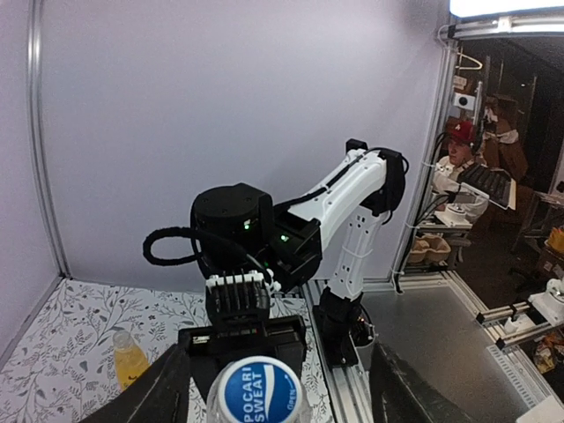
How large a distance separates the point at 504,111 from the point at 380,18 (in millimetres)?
3946

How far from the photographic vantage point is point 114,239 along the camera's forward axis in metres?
0.743

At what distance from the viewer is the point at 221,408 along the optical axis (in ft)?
0.273

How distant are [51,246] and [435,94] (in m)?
1.145

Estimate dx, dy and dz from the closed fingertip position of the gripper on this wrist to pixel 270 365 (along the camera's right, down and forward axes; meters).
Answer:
(-0.004, 0.004, 0.003)

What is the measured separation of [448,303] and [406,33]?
769 millimetres

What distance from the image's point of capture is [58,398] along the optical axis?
0.388 m

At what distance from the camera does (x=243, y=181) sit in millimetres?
716

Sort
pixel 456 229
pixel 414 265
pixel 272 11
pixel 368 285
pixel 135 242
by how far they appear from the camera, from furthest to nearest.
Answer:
pixel 456 229
pixel 414 265
pixel 368 285
pixel 135 242
pixel 272 11

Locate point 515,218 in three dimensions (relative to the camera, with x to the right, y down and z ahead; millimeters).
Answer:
(3396, 149, 3393)

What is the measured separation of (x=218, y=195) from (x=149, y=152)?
484mm

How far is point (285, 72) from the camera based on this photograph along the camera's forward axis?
62.4 cm

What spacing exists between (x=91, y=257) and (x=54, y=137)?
14.14 inches

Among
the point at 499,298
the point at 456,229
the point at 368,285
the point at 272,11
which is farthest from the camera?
the point at 499,298

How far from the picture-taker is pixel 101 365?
49.2cm

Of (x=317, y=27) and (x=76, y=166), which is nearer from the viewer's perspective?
(x=317, y=27)

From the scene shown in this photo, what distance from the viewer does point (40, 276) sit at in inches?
25.32

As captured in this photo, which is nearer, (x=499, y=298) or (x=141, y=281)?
(x=141, y=281)

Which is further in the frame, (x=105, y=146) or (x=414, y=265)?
(x=414, y=265)

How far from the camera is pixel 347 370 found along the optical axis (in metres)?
0.570

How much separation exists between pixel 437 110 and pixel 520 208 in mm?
4049

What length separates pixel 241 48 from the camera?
1.942ft

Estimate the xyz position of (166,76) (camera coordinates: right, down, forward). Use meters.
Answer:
(-0.253, -0.294, 0.598)

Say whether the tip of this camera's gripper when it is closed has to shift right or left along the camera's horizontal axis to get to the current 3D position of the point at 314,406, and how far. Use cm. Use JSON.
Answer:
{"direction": "right", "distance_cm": 6.6}

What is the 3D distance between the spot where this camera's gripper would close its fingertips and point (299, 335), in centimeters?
13.4

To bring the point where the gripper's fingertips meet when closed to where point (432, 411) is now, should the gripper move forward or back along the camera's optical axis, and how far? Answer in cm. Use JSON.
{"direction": "back", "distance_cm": 4.1}

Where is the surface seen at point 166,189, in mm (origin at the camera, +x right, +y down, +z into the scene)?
(-278, -44, 705)
